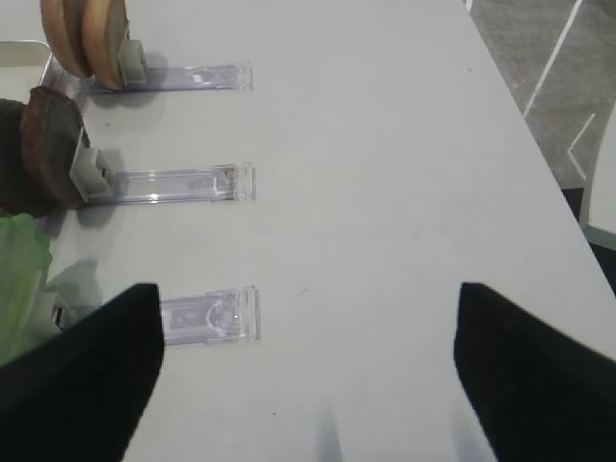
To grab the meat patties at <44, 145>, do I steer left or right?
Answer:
left
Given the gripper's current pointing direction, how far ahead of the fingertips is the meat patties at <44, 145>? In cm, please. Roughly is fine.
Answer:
18
